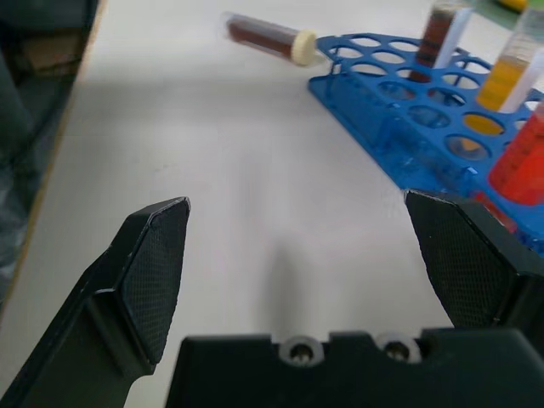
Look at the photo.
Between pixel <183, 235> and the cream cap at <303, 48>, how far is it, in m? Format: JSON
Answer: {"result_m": 0.299}
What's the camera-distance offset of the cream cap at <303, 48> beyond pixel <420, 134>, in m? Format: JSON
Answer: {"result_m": 0.122}
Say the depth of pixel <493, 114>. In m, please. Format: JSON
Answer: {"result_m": 0.236}
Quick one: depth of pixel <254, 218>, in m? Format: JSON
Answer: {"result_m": 0.200}
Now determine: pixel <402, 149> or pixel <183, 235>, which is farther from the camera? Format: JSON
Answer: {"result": "pixel <402, 149>"}
